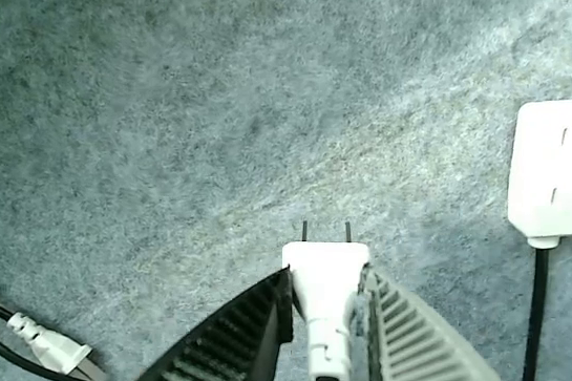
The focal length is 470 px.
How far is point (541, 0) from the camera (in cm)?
17.4
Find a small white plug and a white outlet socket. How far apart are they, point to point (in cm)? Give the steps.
Small white plug: pixel (56, 350), depth ~ 22.8 cm
White outlet socket: pixel (564, 168), depth ~ 17.2 cm
Difference across the image ~ 23.0 cm
Depth difference = 22.8 - 17.2 = 5.6 cm
Distance = sqrt(difference across the image**2 + depth difference**2) = sqrt(23.0**2 + 5.6**2) = 23.7 cm
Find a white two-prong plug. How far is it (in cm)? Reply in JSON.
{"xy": [324, 298], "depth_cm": 12.6}
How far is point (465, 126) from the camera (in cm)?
18.9
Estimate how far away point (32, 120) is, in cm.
20.9
